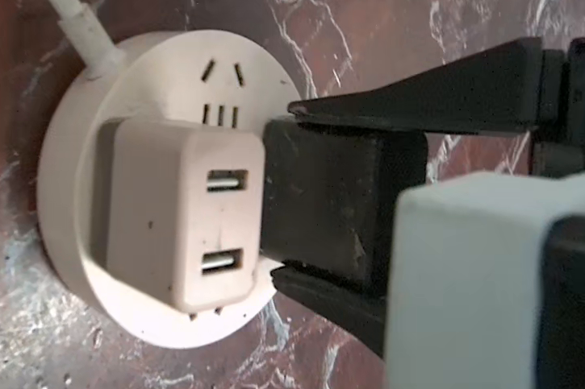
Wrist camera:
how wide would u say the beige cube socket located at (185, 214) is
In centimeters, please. 4.0 cm
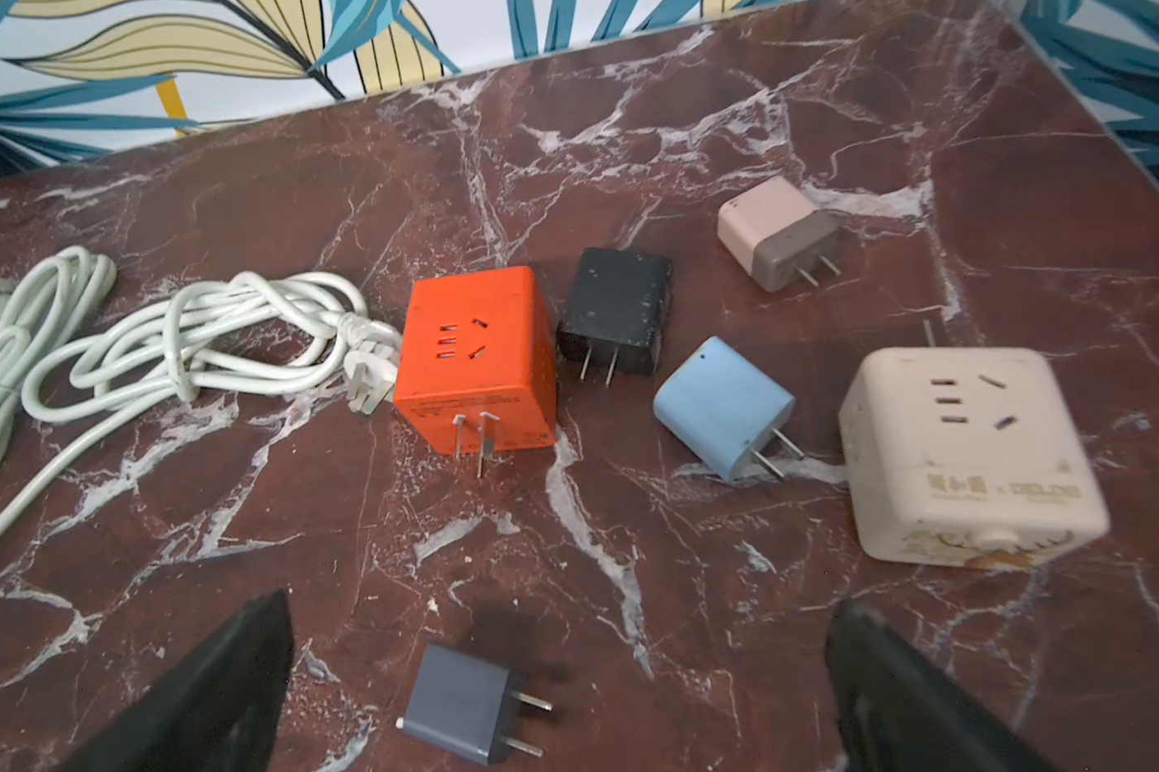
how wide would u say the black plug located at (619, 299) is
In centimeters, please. 4.8 cm
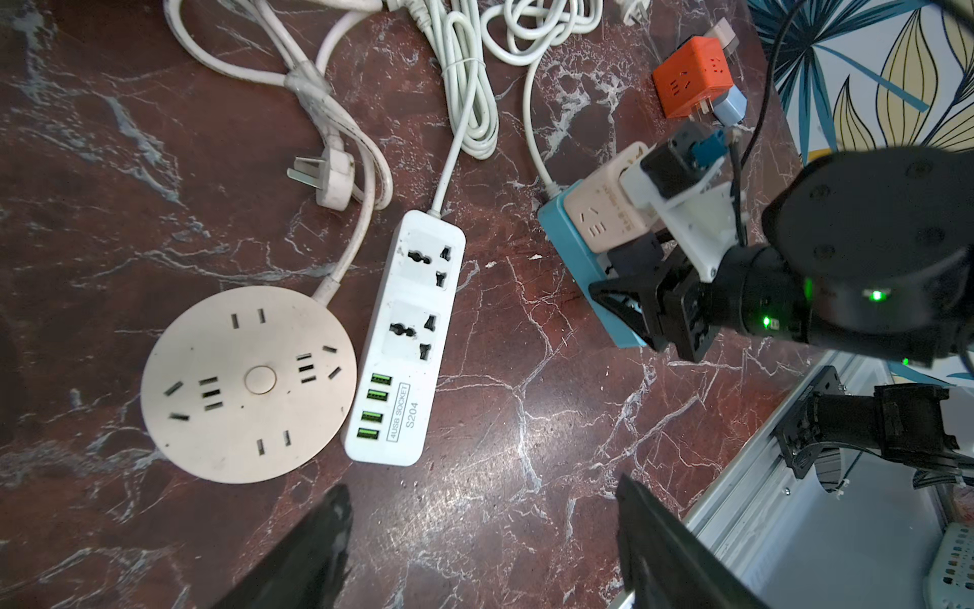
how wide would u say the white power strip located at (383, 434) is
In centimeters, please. 5.0 cm
